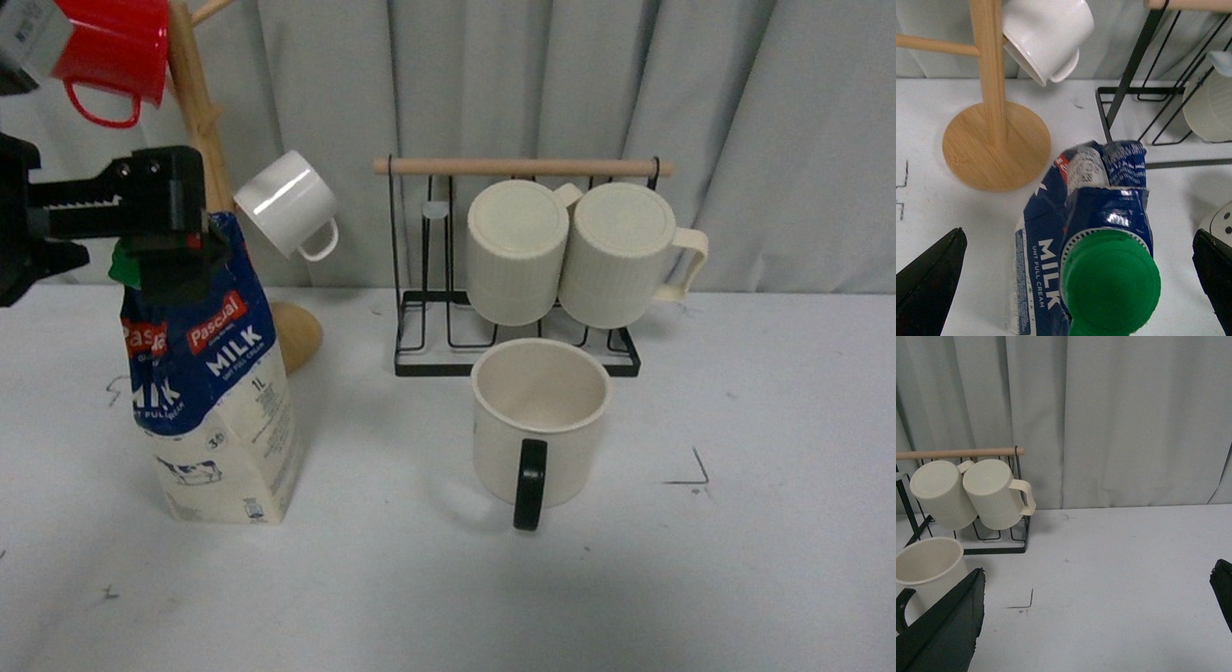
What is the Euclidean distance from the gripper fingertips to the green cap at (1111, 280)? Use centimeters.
2.5
